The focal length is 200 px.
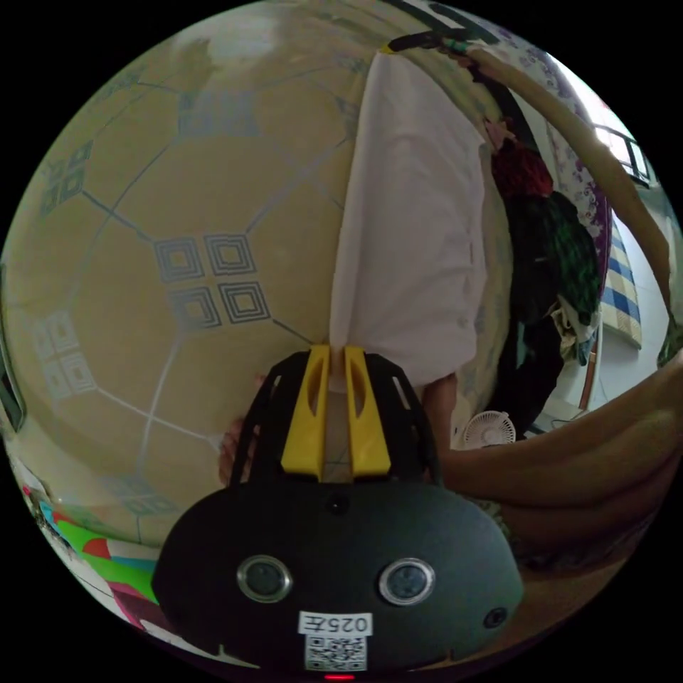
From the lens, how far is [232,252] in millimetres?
101

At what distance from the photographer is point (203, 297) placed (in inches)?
3.87
